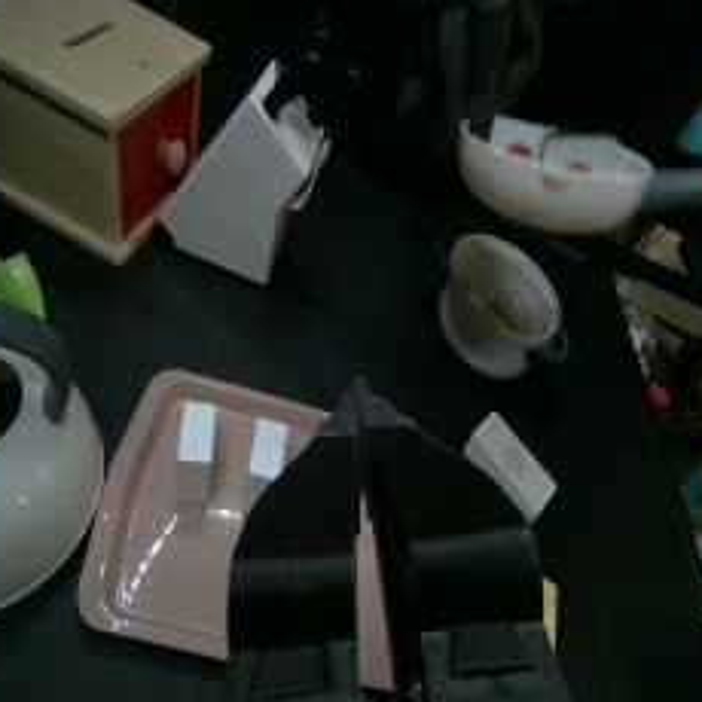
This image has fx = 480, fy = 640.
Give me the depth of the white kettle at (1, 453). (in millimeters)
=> 218 mm
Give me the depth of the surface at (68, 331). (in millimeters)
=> 344 mm
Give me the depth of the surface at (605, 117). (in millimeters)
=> 658 mm
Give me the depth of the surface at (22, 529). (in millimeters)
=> 230 mm
